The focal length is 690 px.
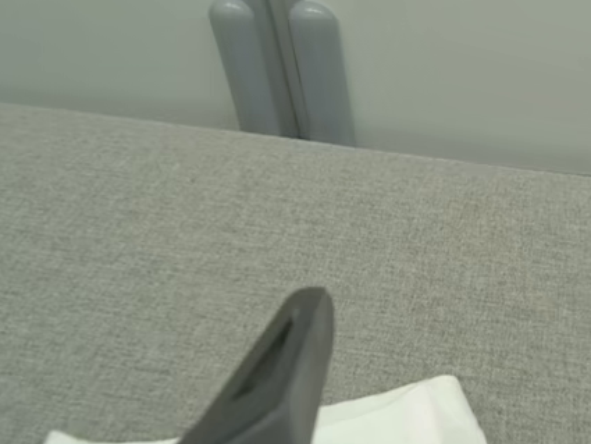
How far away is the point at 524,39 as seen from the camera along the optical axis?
0.529 m

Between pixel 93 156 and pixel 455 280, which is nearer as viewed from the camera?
pixel 455 280

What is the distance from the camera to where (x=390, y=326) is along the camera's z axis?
8.37 inches

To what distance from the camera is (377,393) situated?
0.642 ft

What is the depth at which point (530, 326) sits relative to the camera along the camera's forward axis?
0.205 metres

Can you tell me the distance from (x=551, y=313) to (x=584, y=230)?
45 mm

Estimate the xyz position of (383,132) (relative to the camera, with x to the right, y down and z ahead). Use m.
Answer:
(0.084, -0.084, 0.650)

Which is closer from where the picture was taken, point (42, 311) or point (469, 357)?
point (469, 357)

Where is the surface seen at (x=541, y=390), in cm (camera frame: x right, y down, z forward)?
(7.1, 4.9, 18.9)

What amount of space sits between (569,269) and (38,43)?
597 mm

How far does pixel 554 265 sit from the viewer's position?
222 millimetres

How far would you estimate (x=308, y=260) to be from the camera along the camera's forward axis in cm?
23.7

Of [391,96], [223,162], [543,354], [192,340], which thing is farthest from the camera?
[391,96]

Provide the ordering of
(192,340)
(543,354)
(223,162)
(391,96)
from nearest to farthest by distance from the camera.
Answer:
(543,354), (192,340), (223,162), (391,96)

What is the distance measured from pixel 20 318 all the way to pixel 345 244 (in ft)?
0.343

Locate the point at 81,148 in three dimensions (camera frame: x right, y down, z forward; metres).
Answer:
(-0.084, -0.029, 0.302)

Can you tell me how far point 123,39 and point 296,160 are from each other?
0.427 meters

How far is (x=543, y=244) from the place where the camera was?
231 millimetres

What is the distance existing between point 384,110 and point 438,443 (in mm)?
486

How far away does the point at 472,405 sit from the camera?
0.189 metres

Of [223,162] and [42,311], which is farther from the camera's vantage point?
[223,162]

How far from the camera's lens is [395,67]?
59.1cm

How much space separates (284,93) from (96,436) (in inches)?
19.31
